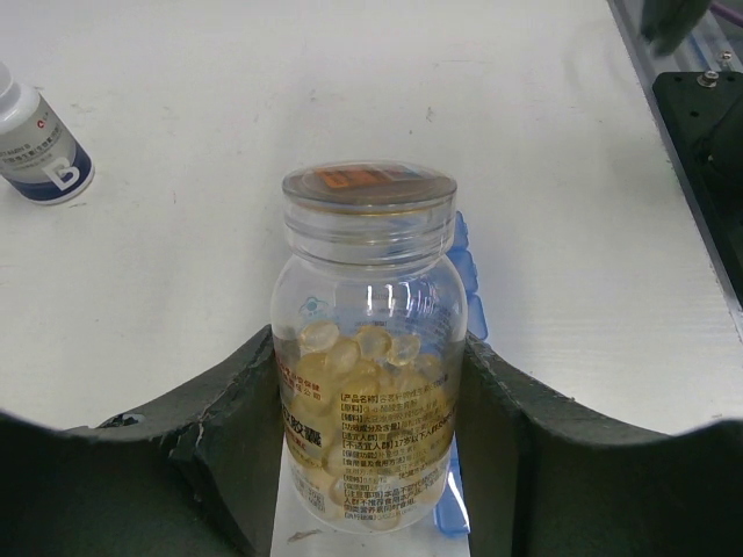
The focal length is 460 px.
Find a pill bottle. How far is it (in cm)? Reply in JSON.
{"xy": [369, 301], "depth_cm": 9.8}
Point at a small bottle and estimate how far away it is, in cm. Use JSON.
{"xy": [44, 163], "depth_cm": 28.9}
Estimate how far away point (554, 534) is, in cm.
6.7
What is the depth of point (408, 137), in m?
0.336
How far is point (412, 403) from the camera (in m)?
0.108
